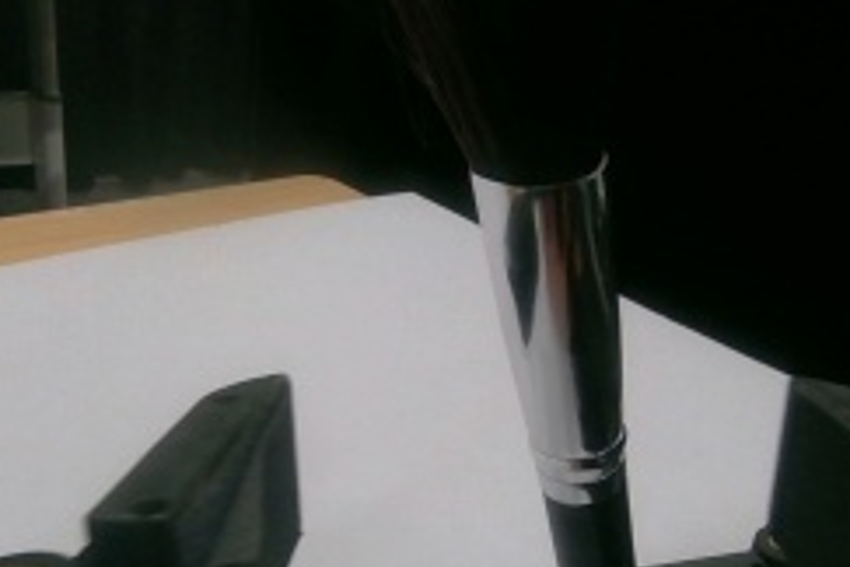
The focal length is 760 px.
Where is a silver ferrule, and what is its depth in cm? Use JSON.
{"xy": [543, 222], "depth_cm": 7.2}
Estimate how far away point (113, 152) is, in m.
2.022
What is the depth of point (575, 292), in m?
0.077
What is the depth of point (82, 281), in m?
0.392
